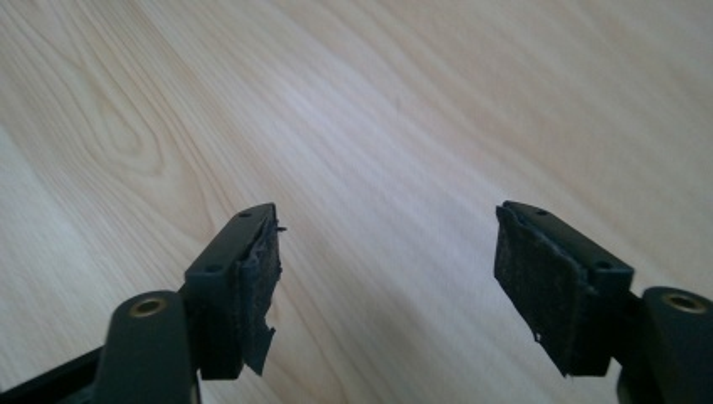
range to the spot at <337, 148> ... 16 centimeters
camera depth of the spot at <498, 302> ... 14 centimeters
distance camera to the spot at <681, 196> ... 17 centimeters
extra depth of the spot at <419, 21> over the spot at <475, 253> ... 5 centimeters
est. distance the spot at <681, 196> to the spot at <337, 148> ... 16 centimeters
